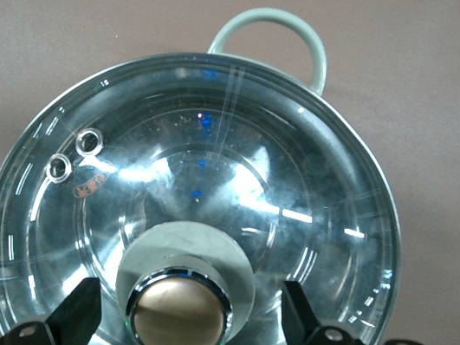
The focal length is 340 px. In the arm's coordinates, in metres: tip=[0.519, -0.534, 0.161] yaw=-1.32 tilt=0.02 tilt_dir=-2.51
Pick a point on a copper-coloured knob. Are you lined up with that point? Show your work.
Copper-coloured knob: pixel (179, 317)
Spot straight below the gripper: (191, 300)
Error right in the image ≈ -0.003 m
Error up in the image ≈ 0.007 m (as if seen from straight overhead; perspective puts the point's pixel below the landing spot)
Image right, in the arm's axes = (cos(yaw), sin(yaw)) = (cos(-1.32), sin(-1.32)) = (0.248, -0.969)
Image up, in the arm's axes = (-sin(yaw), cos(yaw)) = (0.969, 0.248)
Move = error right × image right + error up × image up = -0.003 × (0.248, -0.969) + 0.007 × (0.969, 0.248) = (0.006, 0.005) m
Target = tip + move = (0.519, -0.534) + (0.006, 0.005) = (0.525, -0.529) m
Distance to move = √(0.006² + 0.005²) = 0.008 m
Lined up (within 0.02 m)? 0.008 < 0.02, so yes
